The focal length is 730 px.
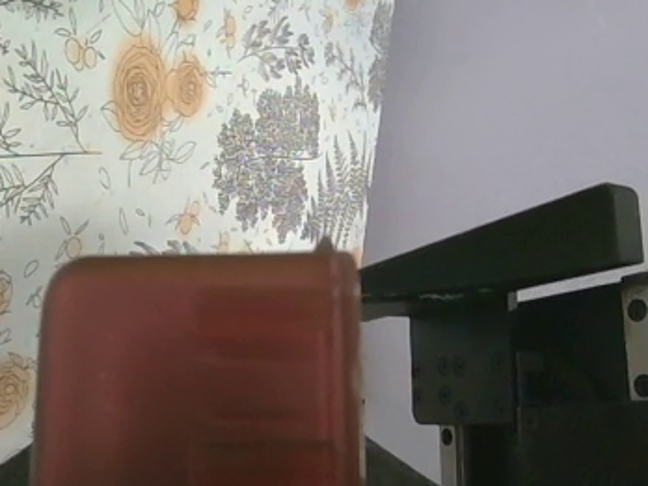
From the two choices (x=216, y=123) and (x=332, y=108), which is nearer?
(x=216, y=123)

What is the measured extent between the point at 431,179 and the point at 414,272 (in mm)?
478

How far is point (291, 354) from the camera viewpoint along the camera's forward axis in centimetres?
6.9

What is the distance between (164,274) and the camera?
0.07 metres

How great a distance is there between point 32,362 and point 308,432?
236 millimetres

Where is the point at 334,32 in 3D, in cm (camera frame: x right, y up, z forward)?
(0.5, 14.8, 53.1)

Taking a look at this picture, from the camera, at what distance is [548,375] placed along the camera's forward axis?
230 mm

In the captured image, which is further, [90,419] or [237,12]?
[237,12]

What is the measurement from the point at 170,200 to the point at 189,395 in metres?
0.29

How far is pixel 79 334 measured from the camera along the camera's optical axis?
6.8cm

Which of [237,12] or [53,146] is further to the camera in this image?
[237,12]

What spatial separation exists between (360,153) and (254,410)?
22.28 inches

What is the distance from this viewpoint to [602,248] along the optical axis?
0.20 m

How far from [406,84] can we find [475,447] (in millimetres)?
493

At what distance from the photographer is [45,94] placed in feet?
0.85

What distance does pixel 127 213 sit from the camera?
321mm

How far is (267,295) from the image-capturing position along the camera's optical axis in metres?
0.07

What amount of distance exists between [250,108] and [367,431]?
0.42 meters

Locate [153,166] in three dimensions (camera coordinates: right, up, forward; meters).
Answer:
(-0.080, 0.036, 0.336)

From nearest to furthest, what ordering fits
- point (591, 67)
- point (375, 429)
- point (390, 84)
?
point (591, 67)
point (390, 84)
point (375, 429)

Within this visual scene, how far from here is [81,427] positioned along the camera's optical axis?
6.6 cm

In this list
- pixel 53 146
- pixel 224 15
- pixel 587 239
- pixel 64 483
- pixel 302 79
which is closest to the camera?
pixel 64 483

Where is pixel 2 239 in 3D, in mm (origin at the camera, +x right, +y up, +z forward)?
(-115, 2, 249)
